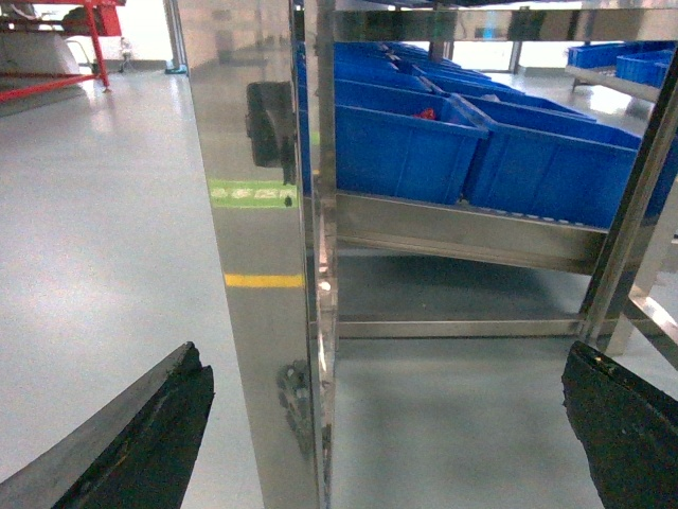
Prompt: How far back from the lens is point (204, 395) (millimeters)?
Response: approx. 98 mm

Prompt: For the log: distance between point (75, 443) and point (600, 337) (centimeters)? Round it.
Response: approx. 99 cm

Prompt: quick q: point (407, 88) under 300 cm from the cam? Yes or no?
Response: yes

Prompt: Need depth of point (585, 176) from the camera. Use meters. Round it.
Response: approx. 0.86 m

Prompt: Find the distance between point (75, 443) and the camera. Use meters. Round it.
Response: approx. 0.07 m

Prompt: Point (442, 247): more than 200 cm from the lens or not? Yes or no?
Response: no

